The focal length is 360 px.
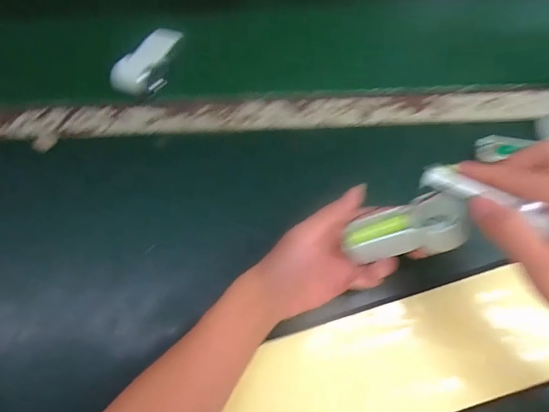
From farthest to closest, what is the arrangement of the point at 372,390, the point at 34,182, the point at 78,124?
the point at 34,182 → the point at 78,124 → the point at 372,390

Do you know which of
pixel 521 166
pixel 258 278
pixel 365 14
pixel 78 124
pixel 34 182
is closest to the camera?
pixel 521 166

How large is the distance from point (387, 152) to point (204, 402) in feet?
1.531

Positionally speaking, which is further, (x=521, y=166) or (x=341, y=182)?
(x=341, y=182)

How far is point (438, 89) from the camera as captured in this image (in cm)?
45.6

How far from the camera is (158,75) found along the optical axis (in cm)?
46.0

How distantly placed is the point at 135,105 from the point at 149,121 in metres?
0.039

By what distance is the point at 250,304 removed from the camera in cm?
30.8

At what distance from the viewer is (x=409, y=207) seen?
0.312m

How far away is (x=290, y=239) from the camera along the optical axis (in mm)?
305

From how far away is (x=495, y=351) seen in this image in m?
0.335

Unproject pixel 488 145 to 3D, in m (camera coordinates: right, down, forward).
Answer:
(0.227, -0.064, 0.390)

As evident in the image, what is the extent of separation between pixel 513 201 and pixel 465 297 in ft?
0.477

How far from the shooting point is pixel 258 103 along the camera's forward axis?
44.8 cm

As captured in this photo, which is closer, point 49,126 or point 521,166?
point 521,166

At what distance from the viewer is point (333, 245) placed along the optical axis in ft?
1.026

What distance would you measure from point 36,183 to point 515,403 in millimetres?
594

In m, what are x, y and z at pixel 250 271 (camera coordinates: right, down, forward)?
(-0.022, 0.058, 0.317)

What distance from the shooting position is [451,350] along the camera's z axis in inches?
13.58

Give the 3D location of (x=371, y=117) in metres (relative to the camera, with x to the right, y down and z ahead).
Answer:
(0.115, -0.105, 0.433)

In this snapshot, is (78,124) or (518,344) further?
(78,124)

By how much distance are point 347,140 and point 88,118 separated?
0.374m

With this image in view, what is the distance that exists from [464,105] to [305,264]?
0.959ft
